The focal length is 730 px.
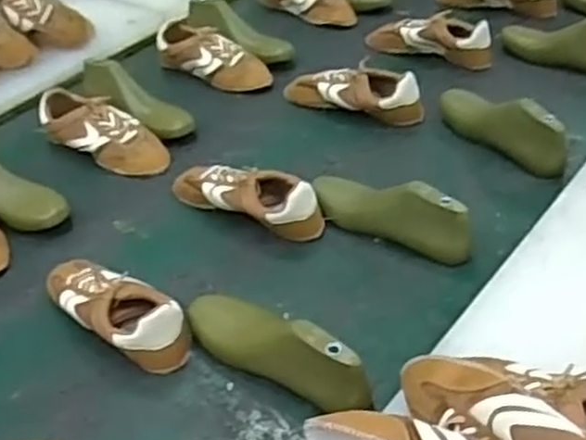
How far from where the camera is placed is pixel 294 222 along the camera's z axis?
96.8cm

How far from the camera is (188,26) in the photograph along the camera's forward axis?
4.513 ft

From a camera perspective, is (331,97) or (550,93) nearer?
(331,97)

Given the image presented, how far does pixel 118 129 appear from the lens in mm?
1154

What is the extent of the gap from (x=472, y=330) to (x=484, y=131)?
17.57 inches

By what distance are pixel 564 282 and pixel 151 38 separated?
91.9 centimetres

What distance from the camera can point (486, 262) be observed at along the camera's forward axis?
912 mm

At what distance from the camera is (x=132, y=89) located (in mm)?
1216

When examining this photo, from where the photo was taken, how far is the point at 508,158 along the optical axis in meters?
1.11

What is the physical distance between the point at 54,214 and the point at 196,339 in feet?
1.00

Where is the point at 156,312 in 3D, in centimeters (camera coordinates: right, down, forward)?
(-14.9, 10.3, 80.1)

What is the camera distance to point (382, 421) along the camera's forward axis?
588 millimetres

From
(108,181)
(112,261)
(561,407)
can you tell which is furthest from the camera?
(108,181)

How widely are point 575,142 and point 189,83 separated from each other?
2.186 ft

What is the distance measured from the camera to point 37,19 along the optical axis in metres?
1.36

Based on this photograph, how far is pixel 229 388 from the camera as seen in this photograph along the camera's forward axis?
796 mm

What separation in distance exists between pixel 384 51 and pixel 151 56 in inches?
16.88

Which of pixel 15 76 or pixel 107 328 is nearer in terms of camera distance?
pixel 107 328

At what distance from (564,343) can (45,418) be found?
0.56m

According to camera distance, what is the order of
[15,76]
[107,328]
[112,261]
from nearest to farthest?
1. [107,328]
2. [112,261]
3. [15,76]

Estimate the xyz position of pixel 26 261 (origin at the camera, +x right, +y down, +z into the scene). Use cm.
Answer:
(-35.3, 5.8, 99.1)

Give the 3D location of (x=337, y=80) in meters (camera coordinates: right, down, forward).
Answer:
(0.073, -0.223, 1.212)

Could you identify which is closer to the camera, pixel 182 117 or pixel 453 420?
pixel 453 420
